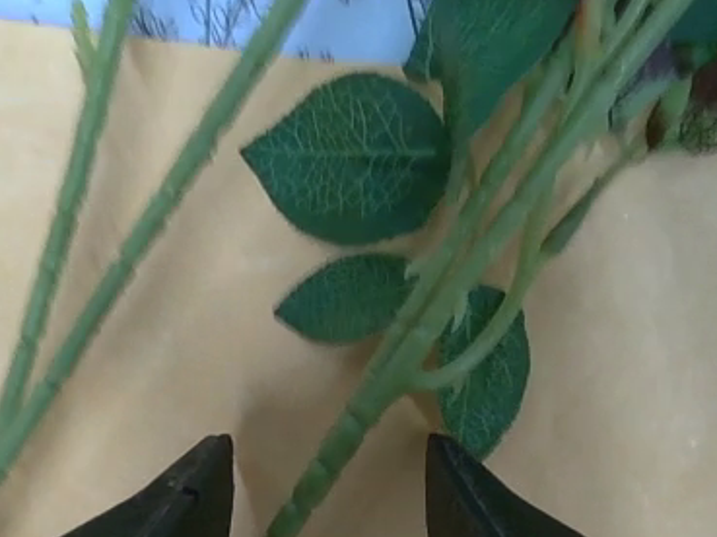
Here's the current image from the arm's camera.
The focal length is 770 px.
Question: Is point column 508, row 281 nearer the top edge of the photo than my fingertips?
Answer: yes

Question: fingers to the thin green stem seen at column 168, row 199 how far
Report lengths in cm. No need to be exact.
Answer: 6

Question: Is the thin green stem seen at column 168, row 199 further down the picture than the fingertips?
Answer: no

